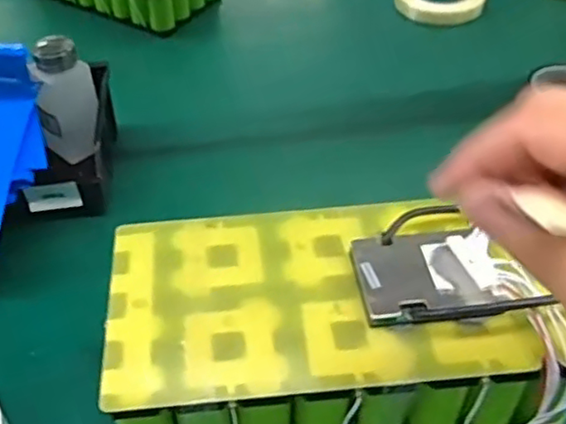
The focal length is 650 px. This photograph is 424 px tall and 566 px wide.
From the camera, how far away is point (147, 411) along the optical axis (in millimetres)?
338

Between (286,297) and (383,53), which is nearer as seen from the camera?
(286,297)

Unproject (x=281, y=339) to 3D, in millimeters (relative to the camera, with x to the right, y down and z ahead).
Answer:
(-1, 73, 368)

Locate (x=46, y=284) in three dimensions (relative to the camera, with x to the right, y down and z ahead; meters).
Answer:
(-0.217, 0.067, 0.586)

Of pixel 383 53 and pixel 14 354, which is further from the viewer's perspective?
pixel 383 53

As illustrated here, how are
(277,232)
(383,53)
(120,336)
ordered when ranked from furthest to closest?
(383,53), (277,232), (120,336)

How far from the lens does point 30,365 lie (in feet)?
1.67

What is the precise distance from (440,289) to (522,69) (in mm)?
588

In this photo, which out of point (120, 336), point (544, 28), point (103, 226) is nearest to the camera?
point (120, 336)

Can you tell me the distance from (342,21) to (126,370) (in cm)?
78.1

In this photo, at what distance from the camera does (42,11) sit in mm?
944

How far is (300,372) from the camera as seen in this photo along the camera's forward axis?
35.2 centimetres

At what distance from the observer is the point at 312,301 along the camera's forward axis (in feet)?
1.27

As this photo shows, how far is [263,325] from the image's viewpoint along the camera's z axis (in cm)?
37.5

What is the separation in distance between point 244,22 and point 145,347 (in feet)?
2.42

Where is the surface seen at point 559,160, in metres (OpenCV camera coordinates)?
(0.094, -0.018, 0.225)

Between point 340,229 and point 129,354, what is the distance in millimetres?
157

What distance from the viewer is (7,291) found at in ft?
1.88

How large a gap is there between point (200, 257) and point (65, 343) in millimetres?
187

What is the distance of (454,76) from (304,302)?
622mm

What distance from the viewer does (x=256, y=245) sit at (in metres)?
0.42

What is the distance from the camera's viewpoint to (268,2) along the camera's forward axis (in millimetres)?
1016

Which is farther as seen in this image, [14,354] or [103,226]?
[103,226]
